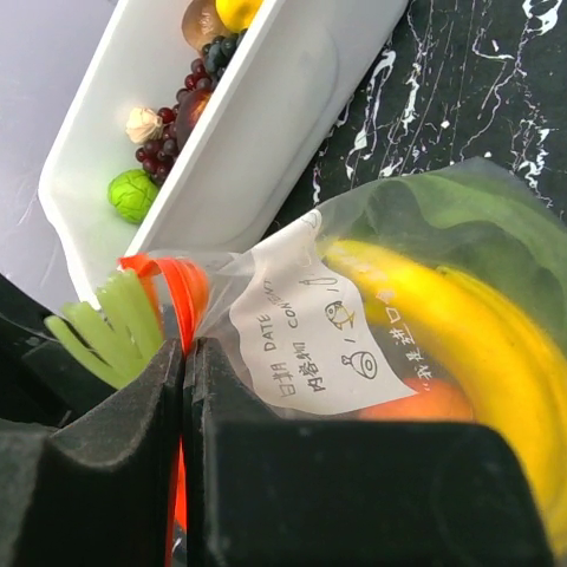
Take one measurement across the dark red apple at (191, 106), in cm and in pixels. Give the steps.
True size ≈ 5.7 cm
Edges: (176, 136), (201, 90)
Size in the image = sqrt((201 - 176)^2 + (136 - 90)^2) = 52 px
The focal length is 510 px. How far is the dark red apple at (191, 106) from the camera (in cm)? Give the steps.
Depth = focal length * true size / size in the image = 510 * 5.7 / 52 = 55.9 cm
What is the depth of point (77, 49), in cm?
76.7
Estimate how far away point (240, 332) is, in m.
0.165
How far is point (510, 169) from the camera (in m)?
0.355
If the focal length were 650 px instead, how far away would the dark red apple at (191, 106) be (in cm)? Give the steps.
Depth = focal length * true size / size in the image = 650 * 5.7 / 52 = 71.2 cm
